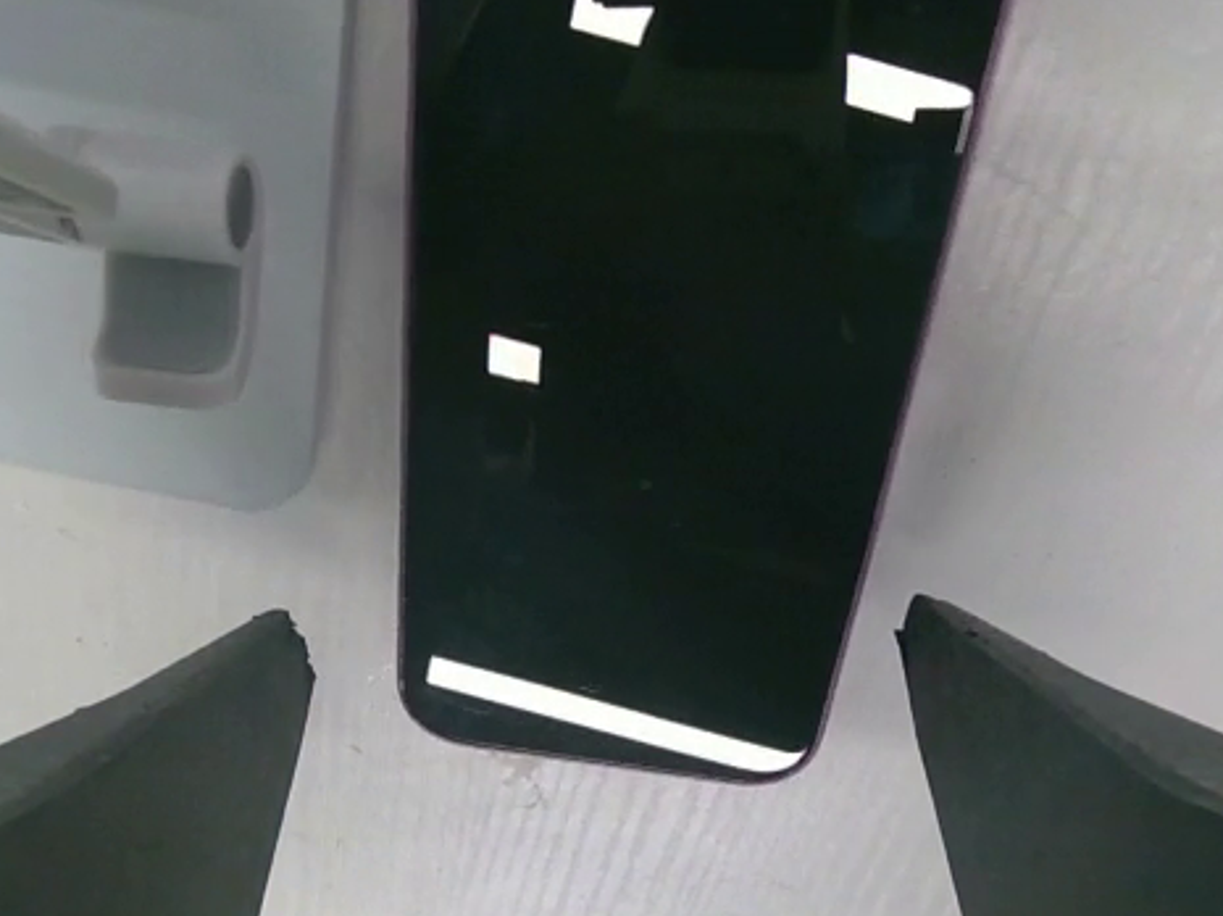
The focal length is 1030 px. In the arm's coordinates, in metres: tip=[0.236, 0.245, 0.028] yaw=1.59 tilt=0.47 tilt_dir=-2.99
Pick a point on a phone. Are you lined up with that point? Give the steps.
Phone: pixel (700, 69)
Spot straight below the gripper: (609, 591)
Gap right in the picture ≈ 0.012 m
Gap up in the picture ≈ 0.074 m
Picture right, in the arm's axes = (cos(yaw), sin(yaw)) = (cos(1.59), sin(1.59)) = (-0.019, 1.000)
Picture up, in the arm's axes = (-sin(yaw), cos(yaw)) = (-1.000, -0.019)
Move = gap right × picture right + gap up × picture up = 0.012 × (-0.019, 1.000) + 0.074 × (-1.000, -0.019) = (-0.074, 0.011) m
New position = tip + move = (0.236, 0.245) + (-0.074, 0.011) = (0.162, 0.256) m
Distance to move = √((-0.074)² + 0.011²) = 0.075 m
Lined up (within 0.02 m)? 0.075 ≥ 0.02, so no
